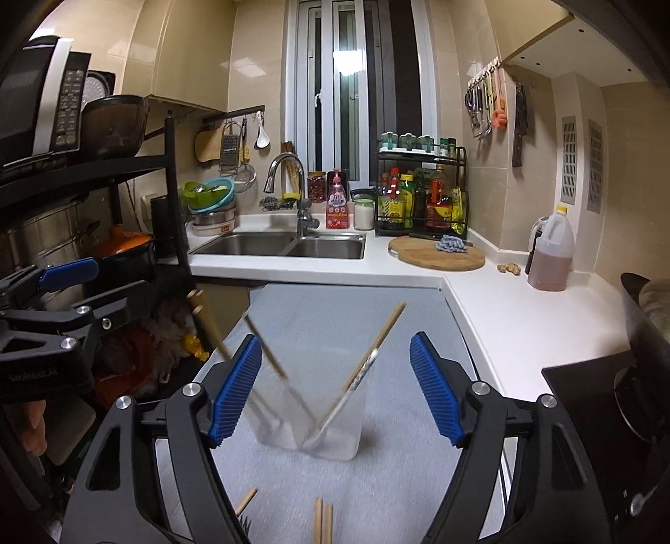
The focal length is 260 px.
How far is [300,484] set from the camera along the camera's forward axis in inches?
9.13

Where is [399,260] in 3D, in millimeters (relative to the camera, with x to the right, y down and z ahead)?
(204, -45, 801)

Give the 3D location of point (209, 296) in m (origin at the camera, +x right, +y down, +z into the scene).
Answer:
(-0.441, 0.077, 0.825)

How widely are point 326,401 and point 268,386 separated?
0.061 meters

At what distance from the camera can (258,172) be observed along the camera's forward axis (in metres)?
1.196

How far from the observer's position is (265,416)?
0.264m

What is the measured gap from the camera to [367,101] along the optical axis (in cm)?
108.1

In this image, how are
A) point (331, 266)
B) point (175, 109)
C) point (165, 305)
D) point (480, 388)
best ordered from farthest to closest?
1. point (175, 109)
2. point (165, 305)
3. point (331, 266)
4. point (480, 388)

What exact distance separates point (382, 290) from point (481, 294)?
26.8 centimetres

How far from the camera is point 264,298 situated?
0.673m

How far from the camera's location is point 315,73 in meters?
1.074

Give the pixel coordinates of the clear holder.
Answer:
(310, 423)

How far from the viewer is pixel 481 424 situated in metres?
0.060

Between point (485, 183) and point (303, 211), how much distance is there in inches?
29.84

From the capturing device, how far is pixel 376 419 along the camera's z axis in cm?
32.6

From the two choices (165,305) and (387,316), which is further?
(165,305)

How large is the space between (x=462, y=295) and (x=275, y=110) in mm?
1173

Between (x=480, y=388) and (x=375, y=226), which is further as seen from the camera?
(x=375, y=226)
